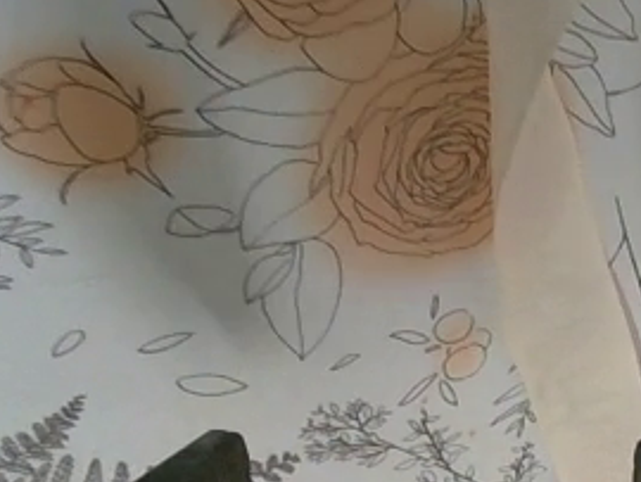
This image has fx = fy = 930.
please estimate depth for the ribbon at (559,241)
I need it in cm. 17.0 cm.
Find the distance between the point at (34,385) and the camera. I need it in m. 0.156 m.
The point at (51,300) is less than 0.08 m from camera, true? No.
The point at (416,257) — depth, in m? 0.163 m.
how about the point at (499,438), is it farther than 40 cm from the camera No.
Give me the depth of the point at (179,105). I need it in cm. 13.5 cm.
